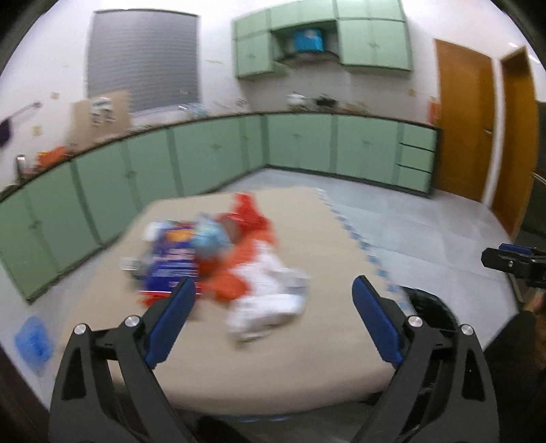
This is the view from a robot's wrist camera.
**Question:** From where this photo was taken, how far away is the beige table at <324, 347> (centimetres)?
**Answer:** 21.5 centimeters

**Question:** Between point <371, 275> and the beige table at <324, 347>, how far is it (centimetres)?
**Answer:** 15.1 centimeters

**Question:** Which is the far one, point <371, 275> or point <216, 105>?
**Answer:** point <216, 105>

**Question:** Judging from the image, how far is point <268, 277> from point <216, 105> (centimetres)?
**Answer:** 278.5 centimeters

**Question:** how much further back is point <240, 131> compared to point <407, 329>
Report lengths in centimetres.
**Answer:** 215.7 centimeters

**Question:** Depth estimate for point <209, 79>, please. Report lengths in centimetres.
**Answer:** 215.8 centimeters

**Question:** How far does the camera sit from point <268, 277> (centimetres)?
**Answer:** 28.4 centimeters

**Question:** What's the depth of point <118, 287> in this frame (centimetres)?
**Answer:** 29.7 centimeters

